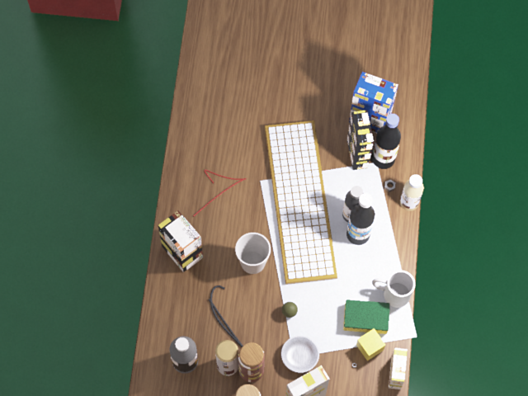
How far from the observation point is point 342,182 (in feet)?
10.473

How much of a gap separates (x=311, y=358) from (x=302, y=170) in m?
0.491

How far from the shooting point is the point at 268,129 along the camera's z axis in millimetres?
3233

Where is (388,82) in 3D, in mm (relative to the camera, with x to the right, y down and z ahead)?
(311, -286, 3102)

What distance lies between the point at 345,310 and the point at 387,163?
0.407 metres

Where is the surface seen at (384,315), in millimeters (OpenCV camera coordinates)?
(293, 285, 3023)

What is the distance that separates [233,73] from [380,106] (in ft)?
1.437

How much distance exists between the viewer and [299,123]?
3240mm

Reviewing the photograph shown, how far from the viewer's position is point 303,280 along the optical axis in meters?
3.077

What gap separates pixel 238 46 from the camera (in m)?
3.343

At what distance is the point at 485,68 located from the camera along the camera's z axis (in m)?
4.379

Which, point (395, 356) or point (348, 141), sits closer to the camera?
point (395, 356)

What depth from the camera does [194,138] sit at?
323.9 cm

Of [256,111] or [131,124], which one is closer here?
[256,111]

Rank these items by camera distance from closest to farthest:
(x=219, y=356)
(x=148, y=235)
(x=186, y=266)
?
(x=219, y=356), (x=186, y=266), (x=148, y=235)

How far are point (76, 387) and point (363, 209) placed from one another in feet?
4.617

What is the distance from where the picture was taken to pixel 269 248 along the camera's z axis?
302.0 centimetres
